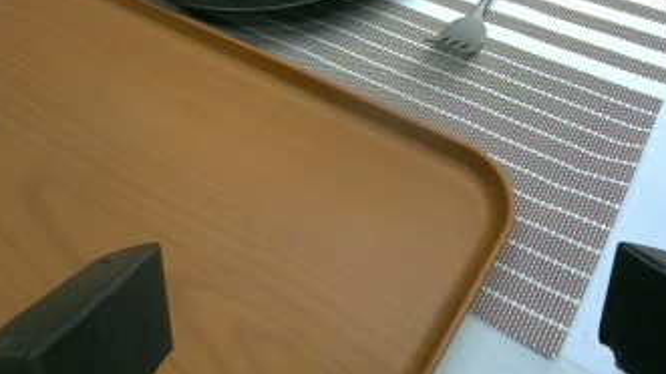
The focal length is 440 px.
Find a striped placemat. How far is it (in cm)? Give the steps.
Pixel: (550, 99)
Edges: (241, 14), (630, 174)
Apparent size = sqrt((630 - 241)^2 + (174 - 14)^2) = 421 px
True size: about 23.1 cm
Depth = focal length * true size / apparent size = 440 * 23.1 / 421 = 24.1 cm
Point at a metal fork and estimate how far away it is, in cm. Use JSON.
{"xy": [461, 35], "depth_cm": 24.6}
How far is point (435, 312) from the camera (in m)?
0.18
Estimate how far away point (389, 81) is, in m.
0.24
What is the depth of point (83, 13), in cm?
27.5
